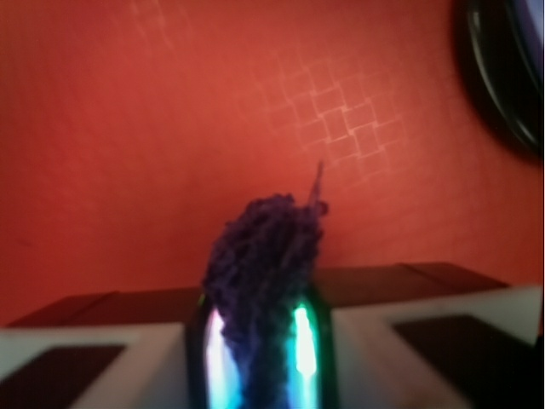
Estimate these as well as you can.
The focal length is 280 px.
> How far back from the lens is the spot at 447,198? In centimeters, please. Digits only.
9.7
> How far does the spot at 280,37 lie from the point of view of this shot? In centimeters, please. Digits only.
9.3
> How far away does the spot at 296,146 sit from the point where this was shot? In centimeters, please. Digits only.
9.9
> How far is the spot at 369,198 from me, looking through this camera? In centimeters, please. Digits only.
10.0
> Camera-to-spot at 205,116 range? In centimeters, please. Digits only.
10.1
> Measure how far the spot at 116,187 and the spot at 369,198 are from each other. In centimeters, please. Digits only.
9.6
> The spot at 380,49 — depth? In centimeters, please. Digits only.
9.0
